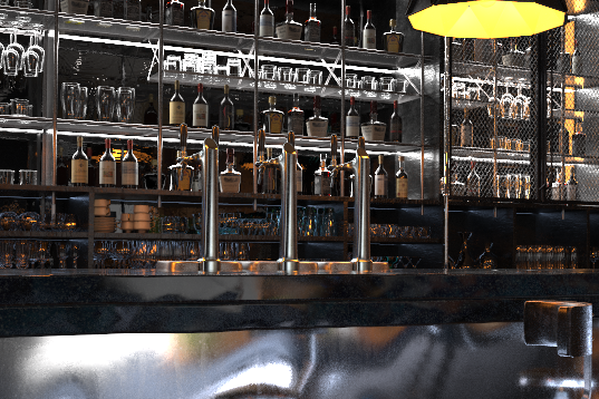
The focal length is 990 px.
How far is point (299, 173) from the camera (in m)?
6.052
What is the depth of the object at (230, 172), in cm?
587.3
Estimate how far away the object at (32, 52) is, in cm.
543.3
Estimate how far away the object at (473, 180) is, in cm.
671.3
